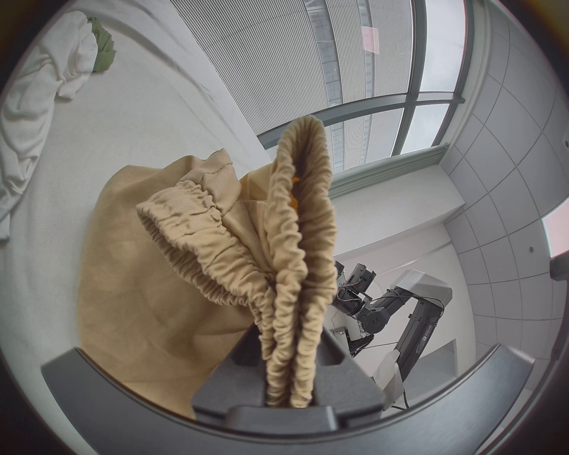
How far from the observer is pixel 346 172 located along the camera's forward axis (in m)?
1.702

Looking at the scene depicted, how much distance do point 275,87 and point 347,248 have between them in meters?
1.854

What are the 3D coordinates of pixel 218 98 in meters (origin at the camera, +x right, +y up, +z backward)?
(-0.278, 0.553, -0.507)

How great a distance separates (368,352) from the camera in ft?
5.652

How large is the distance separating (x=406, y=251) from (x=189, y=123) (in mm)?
3032

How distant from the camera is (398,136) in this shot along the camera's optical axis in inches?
56.28

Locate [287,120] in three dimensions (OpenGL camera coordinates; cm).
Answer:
(3.5, 91.6, -115.5)

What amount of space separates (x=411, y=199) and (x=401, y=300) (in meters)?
2.185

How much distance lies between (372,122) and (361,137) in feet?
0.622

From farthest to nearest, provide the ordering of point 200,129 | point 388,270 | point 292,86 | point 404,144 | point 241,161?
1. point 388,270
2. point 404,144
3. point 292,86
4. point 241,161
5. point 200,129

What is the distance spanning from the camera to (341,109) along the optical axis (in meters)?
1.090

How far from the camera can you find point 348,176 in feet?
5.624

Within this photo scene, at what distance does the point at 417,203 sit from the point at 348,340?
86.71 inches

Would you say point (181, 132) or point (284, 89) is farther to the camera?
point (284, 89)

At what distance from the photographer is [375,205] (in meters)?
1.881

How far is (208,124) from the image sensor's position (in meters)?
0.376

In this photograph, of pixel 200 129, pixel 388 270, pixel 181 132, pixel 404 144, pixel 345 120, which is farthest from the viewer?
pixel 388 270

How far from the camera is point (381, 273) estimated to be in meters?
2.213

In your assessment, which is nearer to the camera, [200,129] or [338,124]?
[200,129]

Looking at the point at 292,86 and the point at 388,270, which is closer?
the point at 292,86

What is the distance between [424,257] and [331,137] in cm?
247.7

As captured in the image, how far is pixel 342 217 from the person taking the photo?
1977mm

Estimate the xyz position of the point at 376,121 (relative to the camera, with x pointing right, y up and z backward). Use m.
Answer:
(0.927, 1.056, -1.201)
